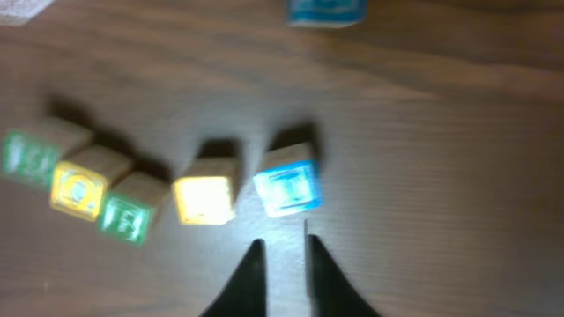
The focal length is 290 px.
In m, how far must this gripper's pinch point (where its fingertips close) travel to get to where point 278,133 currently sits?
0.098

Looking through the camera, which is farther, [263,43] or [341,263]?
[341,263]

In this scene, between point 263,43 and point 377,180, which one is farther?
point 377,180

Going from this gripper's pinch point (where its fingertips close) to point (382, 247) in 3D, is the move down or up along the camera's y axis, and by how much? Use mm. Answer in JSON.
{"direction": "down", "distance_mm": 30}

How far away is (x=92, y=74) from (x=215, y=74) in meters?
0.077

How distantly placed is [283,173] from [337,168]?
0.046 m

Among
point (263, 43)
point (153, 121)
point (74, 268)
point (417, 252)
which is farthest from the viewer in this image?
point (74, 268)

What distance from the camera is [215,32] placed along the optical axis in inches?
6.34

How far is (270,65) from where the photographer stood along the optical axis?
16.5cm

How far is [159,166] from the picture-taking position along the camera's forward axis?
193mm

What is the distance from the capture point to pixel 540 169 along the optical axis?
17.7 centimetres

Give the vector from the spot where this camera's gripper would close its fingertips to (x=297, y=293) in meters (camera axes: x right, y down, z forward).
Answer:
(0.014, 0.072, 0.129)

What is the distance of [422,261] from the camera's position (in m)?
0.206

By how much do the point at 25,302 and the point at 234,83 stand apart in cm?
27.2

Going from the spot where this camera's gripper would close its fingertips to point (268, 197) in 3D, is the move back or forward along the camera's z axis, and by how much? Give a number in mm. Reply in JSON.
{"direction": "forward", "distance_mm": 67}

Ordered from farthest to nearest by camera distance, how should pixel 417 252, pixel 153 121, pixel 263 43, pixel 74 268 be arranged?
pixel 74 268 > pixel 417 252 > pixel 153 121 > pixel 263 43

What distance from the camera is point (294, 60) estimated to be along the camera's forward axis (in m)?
0.164

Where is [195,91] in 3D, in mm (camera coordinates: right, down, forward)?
(-51, -40, 174)

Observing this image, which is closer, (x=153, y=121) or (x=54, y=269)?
(x=153, y=121)

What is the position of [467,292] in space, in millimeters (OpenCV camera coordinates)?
(142, 102, 213)

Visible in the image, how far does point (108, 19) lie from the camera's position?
16.2cm

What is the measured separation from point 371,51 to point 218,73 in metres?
0.088

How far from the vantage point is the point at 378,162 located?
0.182 metres

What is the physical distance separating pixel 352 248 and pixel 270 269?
0.064m

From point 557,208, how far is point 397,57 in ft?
0.485

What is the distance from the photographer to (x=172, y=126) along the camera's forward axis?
7.18 inches

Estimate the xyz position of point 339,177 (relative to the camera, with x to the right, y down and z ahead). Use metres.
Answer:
(0.040, 0.013, 0.187)
